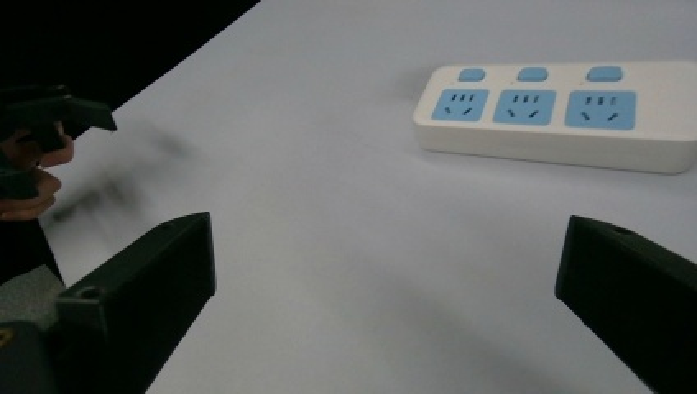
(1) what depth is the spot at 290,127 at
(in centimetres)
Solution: I'd estimate 35.7 centimetres.
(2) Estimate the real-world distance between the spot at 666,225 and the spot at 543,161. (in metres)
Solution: approx 0.073 metres
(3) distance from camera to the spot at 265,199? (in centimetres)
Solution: Depth: 30.5 centimetres.
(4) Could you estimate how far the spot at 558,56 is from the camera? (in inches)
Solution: Close to 11.5 inches.
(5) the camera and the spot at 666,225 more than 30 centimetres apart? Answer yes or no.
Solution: no
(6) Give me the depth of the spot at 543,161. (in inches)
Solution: Roughly 9.2 inches from the viewpoint.
